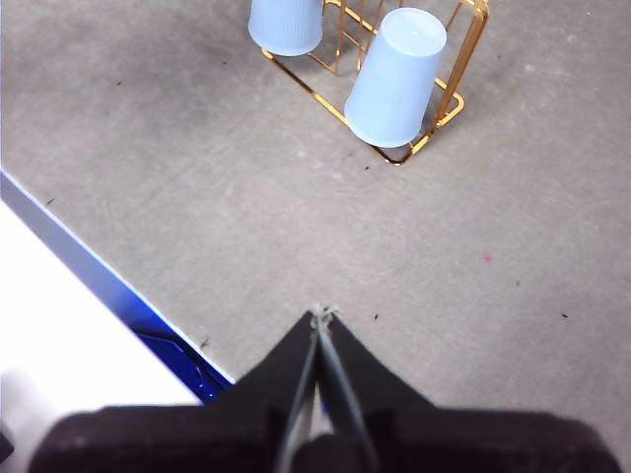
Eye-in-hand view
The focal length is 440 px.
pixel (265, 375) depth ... 4 inches
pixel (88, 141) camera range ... 19 inches
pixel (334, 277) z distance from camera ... 17 inches
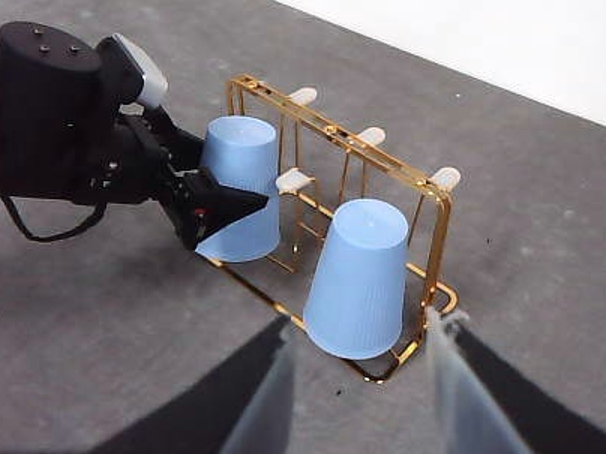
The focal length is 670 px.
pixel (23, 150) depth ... 18 inches
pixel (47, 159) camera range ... 18 inches
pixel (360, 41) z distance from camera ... 37 inches
